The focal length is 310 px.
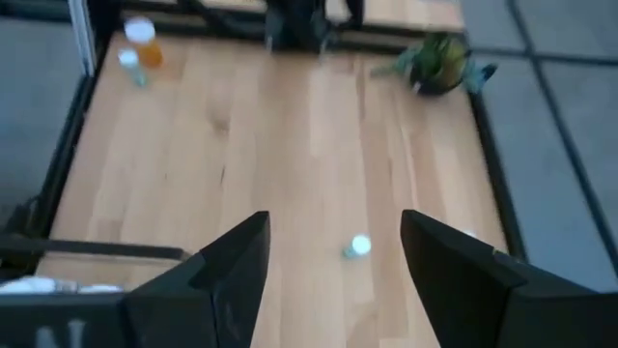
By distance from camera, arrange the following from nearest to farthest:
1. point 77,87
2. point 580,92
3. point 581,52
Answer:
point 77,87, point 580,92, point 581,52

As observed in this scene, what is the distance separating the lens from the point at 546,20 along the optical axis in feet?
7.269

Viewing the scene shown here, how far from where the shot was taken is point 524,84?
1.930 metres

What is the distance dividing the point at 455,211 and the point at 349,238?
0.656 feet

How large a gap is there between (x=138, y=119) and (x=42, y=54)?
4.424 feet

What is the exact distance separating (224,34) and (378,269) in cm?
52.1

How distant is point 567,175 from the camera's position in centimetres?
169.8

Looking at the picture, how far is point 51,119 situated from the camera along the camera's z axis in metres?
1.292

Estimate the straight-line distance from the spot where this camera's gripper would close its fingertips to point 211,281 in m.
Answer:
0.056

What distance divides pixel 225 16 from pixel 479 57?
191.2 centimetres

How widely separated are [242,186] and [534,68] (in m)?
2.278

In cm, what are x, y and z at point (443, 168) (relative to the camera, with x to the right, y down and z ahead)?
(25.2, -0.7, 57.6)

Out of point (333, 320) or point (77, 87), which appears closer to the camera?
point (333, 320)

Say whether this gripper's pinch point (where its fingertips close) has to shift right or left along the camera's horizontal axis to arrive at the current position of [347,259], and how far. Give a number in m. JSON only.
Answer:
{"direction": "right", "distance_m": 0.052}

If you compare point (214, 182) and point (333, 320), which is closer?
point (333, 320)

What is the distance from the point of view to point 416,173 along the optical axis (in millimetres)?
564

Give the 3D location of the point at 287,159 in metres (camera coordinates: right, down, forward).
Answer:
(-0.034, -0.023, 0.542)

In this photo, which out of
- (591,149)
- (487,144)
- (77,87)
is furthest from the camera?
(591,149)

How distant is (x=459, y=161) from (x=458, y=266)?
1.881 feet

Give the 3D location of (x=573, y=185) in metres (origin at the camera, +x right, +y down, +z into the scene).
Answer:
(1.441, 0.070, 1.676)

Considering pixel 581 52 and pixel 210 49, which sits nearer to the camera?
pixel 210 49

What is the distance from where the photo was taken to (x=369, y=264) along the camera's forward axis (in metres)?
0.489

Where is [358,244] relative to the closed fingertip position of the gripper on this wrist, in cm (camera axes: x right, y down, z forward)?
(6.2, 8.1, 32.7)

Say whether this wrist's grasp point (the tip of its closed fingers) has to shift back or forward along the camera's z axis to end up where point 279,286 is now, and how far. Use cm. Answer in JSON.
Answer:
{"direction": "forward", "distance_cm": 35.0}

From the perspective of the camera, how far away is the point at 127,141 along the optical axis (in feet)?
1.692

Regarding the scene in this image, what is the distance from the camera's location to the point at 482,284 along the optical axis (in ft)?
0.212

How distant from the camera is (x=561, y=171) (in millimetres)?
1701
